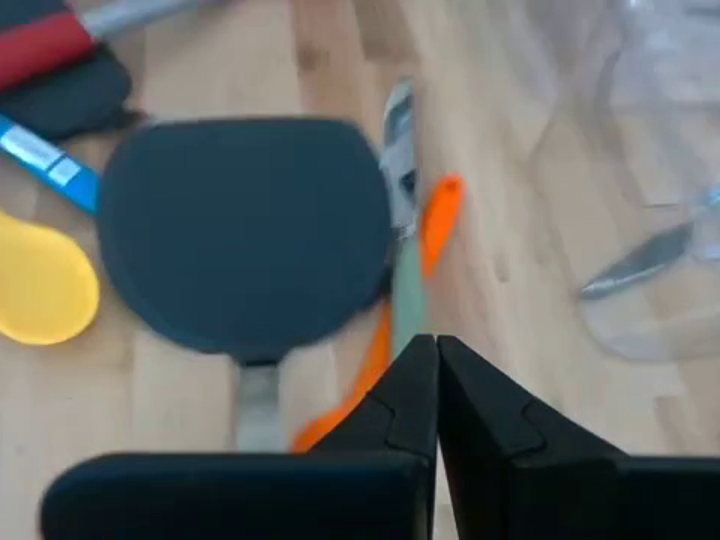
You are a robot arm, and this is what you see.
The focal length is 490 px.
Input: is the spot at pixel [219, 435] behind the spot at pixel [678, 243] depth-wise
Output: no
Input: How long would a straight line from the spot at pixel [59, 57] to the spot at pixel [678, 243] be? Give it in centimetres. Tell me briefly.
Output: Best guess: 35 cm.
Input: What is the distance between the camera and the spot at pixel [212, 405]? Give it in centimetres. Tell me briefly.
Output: 21 cm.
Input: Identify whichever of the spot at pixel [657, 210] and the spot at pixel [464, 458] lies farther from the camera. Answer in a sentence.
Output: The spot at pixel [657, 210] is farther.
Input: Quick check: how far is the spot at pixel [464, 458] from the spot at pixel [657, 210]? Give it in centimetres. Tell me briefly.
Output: Somewhere around 28 cm.
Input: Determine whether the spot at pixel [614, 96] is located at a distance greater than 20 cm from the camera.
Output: yes
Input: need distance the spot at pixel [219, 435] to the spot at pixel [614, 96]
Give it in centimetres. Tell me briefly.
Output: About 32 cm, straight-line.
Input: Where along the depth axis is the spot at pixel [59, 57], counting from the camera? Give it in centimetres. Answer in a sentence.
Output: The camera is 25 cm from the spot at pixel [59, 57].
